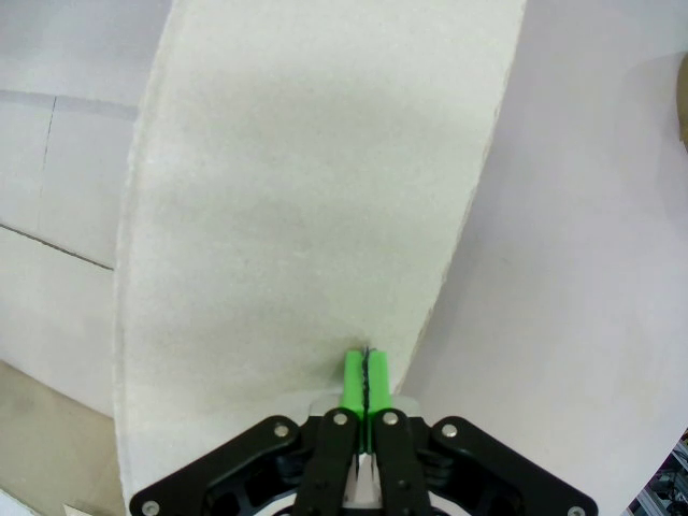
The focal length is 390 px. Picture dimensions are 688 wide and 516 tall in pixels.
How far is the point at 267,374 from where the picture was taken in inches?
4.95

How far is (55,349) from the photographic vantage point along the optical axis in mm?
222

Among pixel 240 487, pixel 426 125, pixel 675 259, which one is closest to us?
pixel 240 487

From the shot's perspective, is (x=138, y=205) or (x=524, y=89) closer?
(x=138, y=205)

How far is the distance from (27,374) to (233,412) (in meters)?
0.248

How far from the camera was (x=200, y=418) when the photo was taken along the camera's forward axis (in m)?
0.124

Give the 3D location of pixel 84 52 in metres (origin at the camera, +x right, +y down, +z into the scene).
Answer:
(-0.156, -0.130, 0.166)

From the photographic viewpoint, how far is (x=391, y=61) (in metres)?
0.101

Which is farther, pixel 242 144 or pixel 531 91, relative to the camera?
pixel 531 91

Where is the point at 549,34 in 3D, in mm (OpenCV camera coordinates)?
(118, -133, 168)

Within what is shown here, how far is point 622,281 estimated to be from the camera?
21.1 centimetres

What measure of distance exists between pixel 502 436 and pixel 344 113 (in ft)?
0.812

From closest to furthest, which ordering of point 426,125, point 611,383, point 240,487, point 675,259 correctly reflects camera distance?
point 240,487 < point 426,125 < point 675,259 < point 611,383

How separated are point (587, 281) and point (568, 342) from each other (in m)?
0.044

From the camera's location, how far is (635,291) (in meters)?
0.213

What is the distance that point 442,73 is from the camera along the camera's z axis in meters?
0.106

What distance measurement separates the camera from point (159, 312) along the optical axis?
108mm

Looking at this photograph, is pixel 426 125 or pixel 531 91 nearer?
pixel 426 125

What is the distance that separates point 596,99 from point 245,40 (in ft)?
0.662

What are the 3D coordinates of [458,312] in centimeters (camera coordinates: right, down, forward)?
(6.7, 2.6, 21.6)

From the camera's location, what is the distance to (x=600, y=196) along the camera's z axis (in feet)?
0.640

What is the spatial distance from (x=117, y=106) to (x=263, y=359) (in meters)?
0.168

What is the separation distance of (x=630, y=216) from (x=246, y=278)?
0.234 metres
